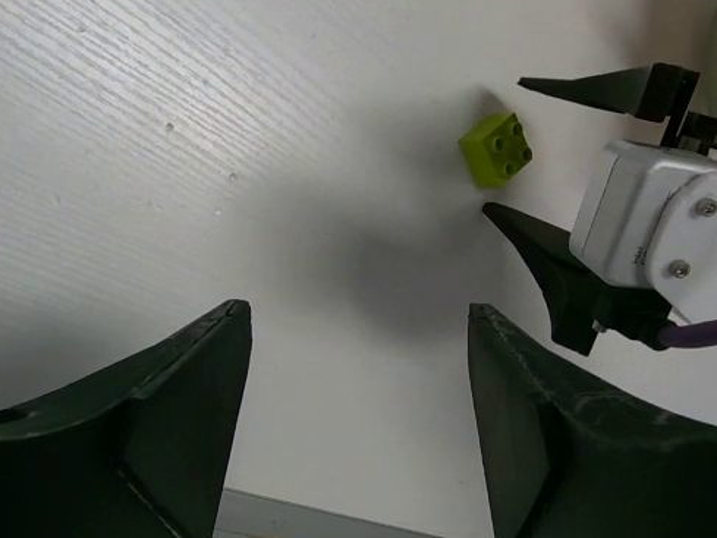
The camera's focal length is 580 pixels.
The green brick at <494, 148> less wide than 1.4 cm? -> No.
